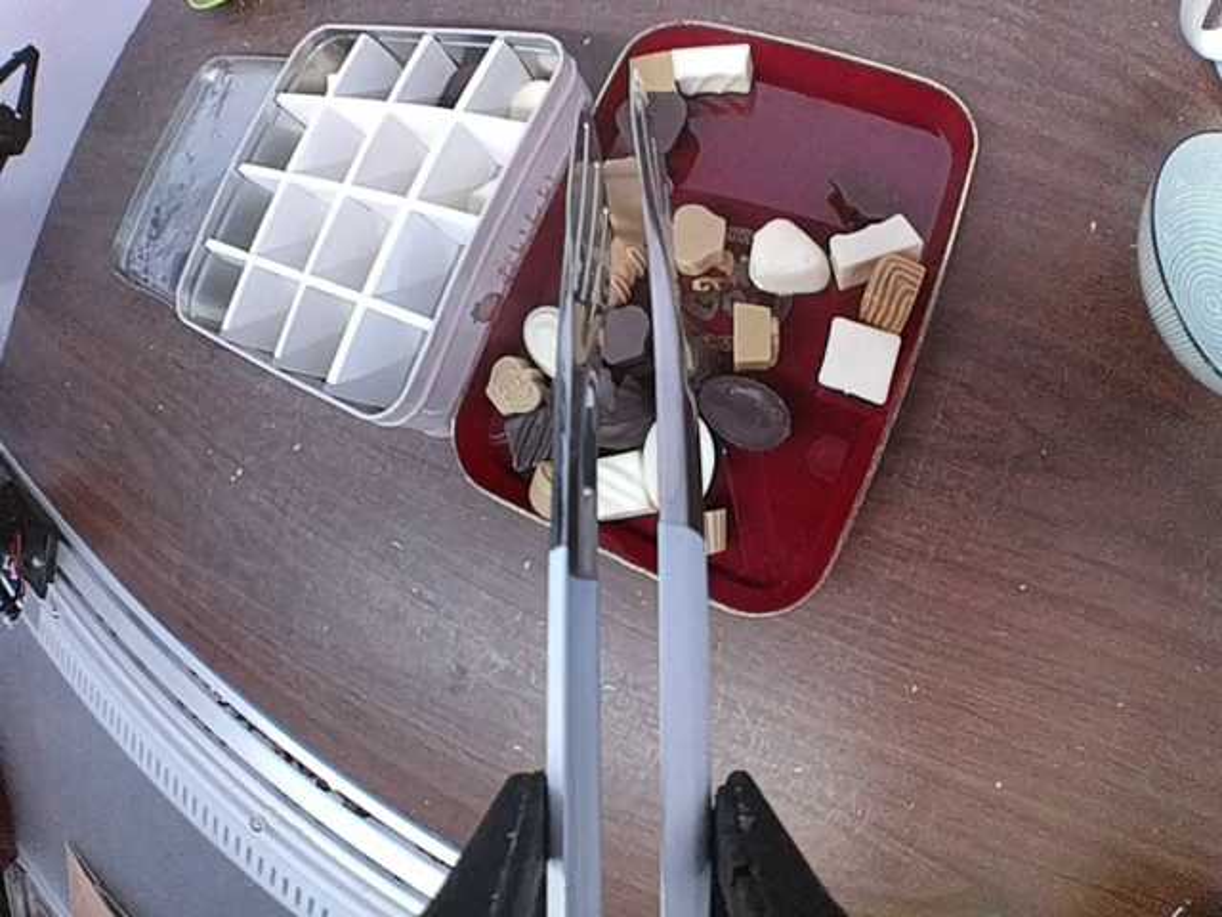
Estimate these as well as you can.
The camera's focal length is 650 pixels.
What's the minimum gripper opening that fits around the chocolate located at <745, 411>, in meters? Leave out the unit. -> 0.03
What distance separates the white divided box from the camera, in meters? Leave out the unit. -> 0.27
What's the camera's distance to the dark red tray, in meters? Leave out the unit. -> 0.26
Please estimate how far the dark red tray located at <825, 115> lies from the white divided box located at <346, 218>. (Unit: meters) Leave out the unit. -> 0.23
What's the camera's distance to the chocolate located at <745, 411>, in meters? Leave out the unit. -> 0.24
